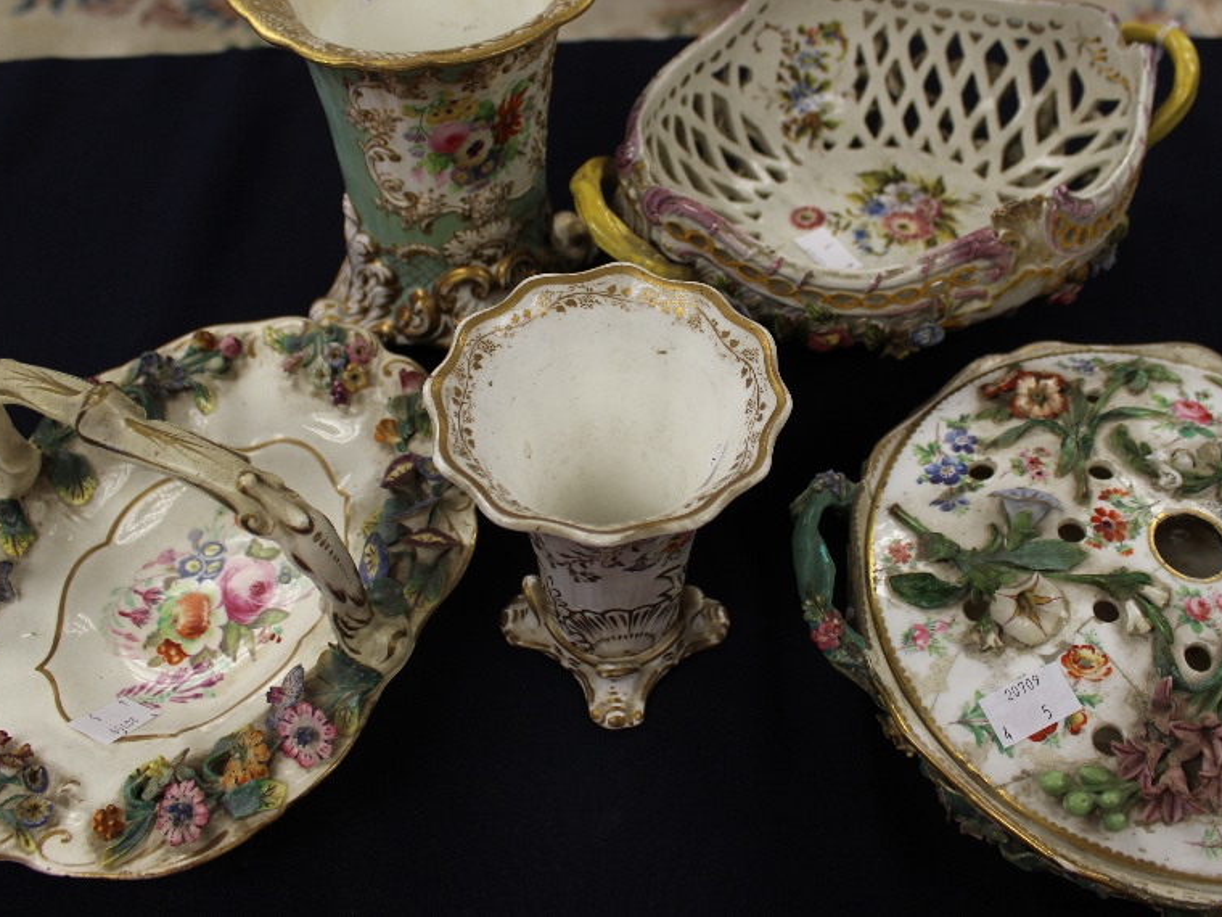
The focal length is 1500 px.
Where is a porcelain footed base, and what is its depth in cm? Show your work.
Pixel: (442, 295)
Edges: (307, 311), (590, 250)
Size in the image = sqrt((590 - 307)^2 + (311 - 250)^2) = 289 px
Physical size ≈ 11.9 cm
Depth = focal length * physical size / size in the image = 1500 * 11.9 / 289 = 61.8 cm
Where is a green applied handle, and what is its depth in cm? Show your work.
Pixel: (825, 579)
Edges: (809, 483), (883, 708)
Size in the image = sqrt((883 - 809)^2 + (708 - 483)^2) = 237 px
Physical size ≈ 7.8 cm
Depth = focal length * physical size / size in the image = 1500 * 7.8 / 237 = 49.4 cm
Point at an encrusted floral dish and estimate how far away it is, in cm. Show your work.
Pixel: (888, 153)
Edges: (579, 197), (1187, 110)
Size in the image = sqrt((1187 - 579)^2 + (197 - 110)^2) = 614 px
Physical size ≈ 27.6 cm
Depth = focal length * physical size / size in the image = 1500 * 27.6 / 614 = 67.4 cm
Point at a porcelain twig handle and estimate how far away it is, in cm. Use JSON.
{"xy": [169, 459], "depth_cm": 44.3}
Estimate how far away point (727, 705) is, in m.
0.555
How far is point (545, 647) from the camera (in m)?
0.561
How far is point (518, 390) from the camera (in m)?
0.500
